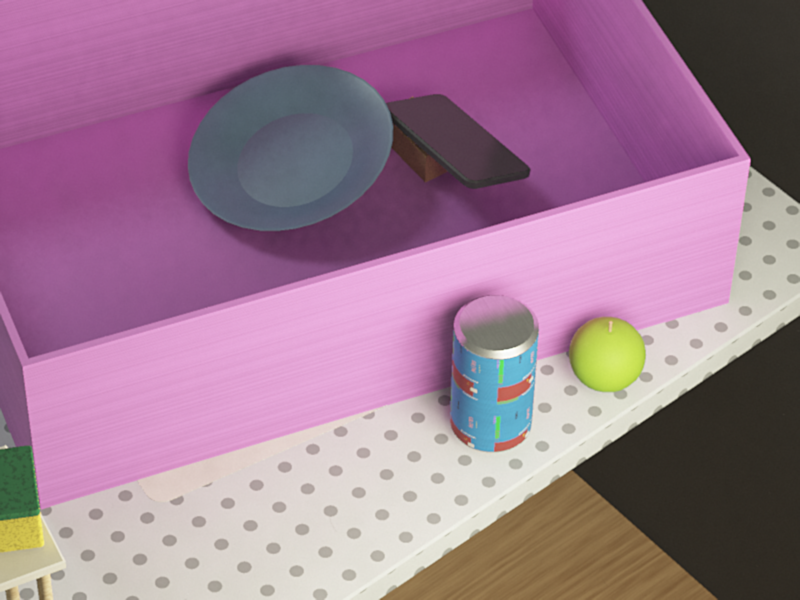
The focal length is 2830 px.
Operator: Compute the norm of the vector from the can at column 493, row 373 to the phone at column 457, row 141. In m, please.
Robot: 0.31 metres
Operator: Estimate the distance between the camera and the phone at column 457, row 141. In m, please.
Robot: 2.43 metres
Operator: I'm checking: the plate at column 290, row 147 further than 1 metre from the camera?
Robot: yes
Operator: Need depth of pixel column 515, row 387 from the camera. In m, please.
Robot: 2.20 metres
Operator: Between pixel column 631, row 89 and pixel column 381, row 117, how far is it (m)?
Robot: 0.22 metres
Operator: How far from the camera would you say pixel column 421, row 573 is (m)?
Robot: 3.30 metres
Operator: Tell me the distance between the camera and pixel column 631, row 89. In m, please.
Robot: 2.43 metres
